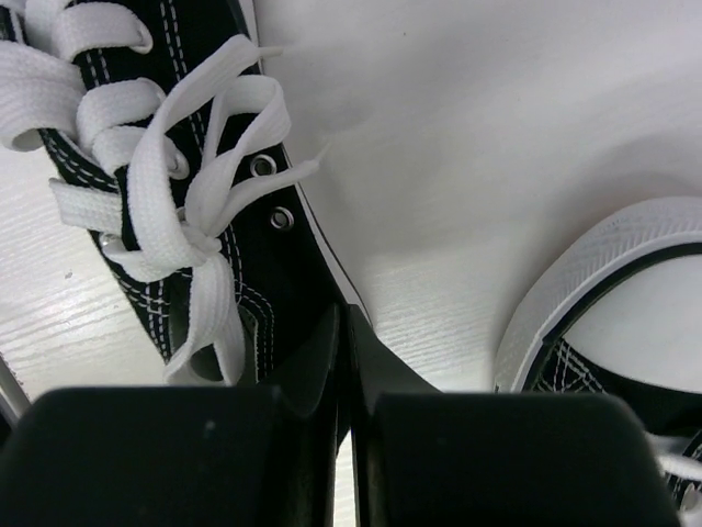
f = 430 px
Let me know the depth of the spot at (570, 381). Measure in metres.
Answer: roughly 0.14 m
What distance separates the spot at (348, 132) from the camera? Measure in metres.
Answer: roughly 0.16 m
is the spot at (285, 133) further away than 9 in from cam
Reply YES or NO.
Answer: NO
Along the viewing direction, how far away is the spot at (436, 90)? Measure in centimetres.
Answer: roughly 15 cm
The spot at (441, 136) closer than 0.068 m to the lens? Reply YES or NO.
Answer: NO
